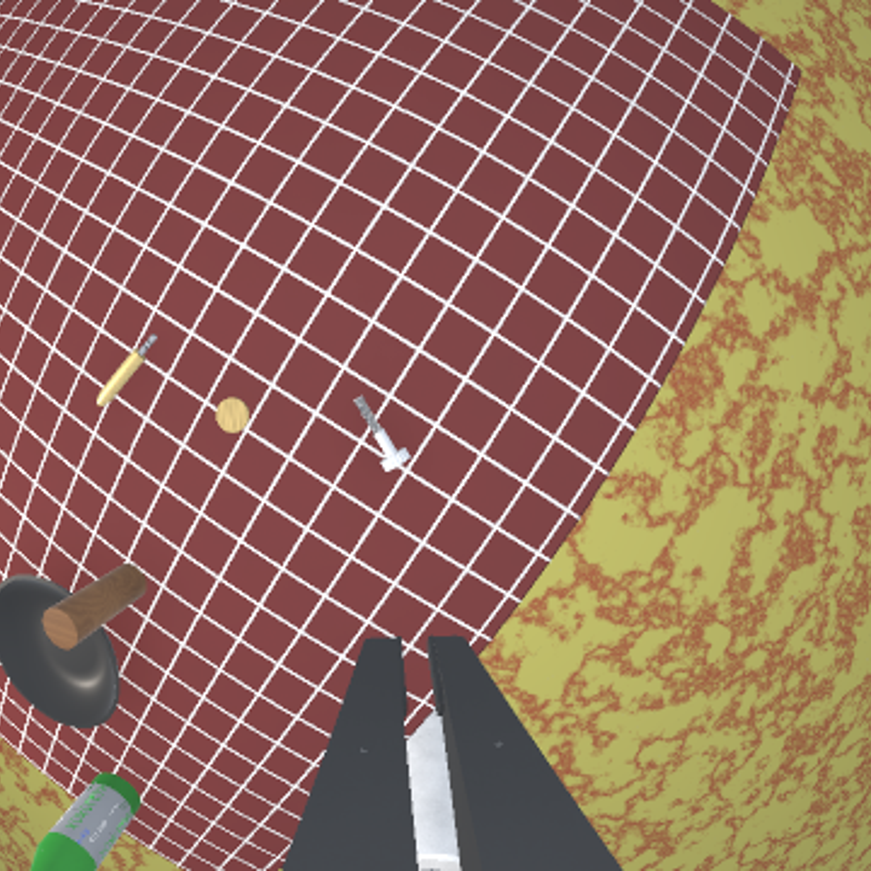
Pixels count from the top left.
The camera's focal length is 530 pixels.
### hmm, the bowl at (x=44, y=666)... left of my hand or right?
I'm going with left.

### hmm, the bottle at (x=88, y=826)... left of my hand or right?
I'm going with left.

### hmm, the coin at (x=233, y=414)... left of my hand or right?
I'm going with left.

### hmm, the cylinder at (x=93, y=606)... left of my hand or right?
I'm going with left.

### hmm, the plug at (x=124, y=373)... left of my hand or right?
I'm going with left.

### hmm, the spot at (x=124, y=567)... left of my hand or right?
I'm going with left.

